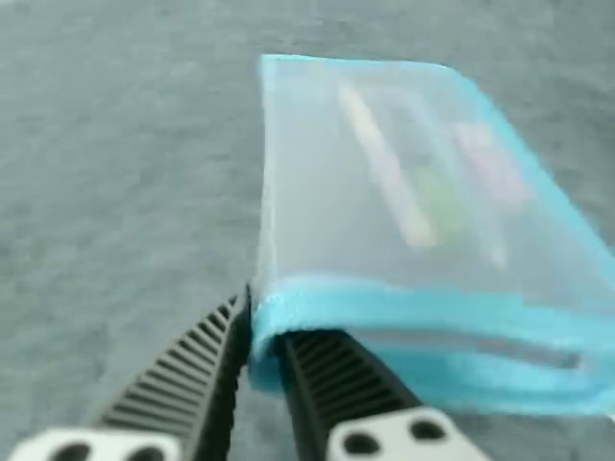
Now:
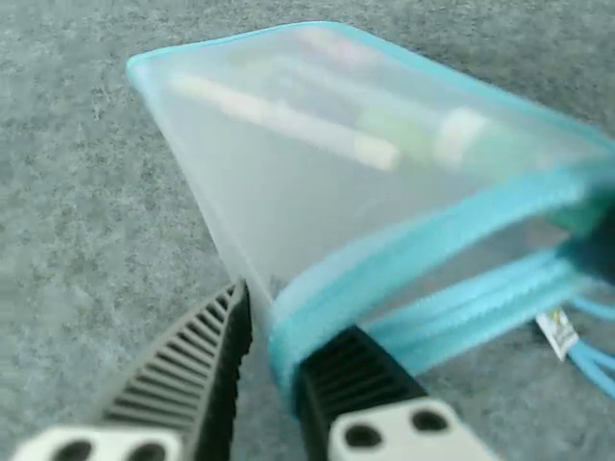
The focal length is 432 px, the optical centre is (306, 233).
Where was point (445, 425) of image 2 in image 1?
on the gripper
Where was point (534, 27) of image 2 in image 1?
out of view
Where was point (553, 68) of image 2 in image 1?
out of view
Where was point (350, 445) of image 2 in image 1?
on the gripper
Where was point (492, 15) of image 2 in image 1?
out of view
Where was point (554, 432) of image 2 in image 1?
out of view
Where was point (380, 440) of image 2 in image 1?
on the gripper
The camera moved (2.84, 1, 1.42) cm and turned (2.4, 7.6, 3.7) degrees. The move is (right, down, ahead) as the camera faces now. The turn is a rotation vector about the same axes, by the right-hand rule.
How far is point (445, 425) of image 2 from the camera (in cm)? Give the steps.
Match in image 1: it moves with the camera, so can't triangulate
Depth by eye ≈ 6.8 cm
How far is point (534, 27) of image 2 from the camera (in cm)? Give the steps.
Match in image 1: out of view, so can't triangulate
Depth by eye ≈ 25.3 cm
